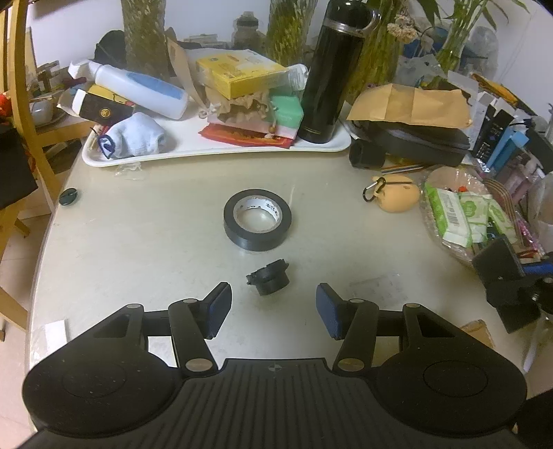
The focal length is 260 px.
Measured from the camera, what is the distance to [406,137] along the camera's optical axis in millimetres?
340

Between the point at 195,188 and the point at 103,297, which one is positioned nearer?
the point at 103,297

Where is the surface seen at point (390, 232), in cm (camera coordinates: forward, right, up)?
(30.8, 14.8, -0.2)

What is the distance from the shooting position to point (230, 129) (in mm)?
366

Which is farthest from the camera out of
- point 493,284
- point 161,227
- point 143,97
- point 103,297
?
point 143,97

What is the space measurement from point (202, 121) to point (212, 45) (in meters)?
0.469

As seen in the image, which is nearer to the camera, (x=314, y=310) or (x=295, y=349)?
(x=295, y=349)

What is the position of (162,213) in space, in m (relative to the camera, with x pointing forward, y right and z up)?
(0.272, -0.126, 0.020)

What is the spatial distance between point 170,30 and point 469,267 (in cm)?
64.2

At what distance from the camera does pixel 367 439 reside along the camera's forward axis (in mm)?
34

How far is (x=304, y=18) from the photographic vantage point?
0.317 meters

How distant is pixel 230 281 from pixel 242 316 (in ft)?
0.119

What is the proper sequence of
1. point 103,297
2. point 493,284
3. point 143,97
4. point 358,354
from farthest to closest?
point 143,97 > point 103,297 > point 493,284 > point 358,354

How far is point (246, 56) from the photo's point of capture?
32.9 cm

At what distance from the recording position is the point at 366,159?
36.1 cm

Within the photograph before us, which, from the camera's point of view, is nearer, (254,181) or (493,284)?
(493,284)

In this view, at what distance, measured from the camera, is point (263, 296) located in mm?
235

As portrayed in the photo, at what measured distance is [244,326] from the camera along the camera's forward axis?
21.5 centimetres

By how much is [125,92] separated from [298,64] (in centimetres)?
27.5

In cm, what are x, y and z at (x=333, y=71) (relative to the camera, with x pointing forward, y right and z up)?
(29.8, 8.0, 21.9)

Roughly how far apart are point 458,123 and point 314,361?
1.200ft

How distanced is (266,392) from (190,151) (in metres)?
0.324

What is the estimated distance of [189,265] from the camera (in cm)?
24.1
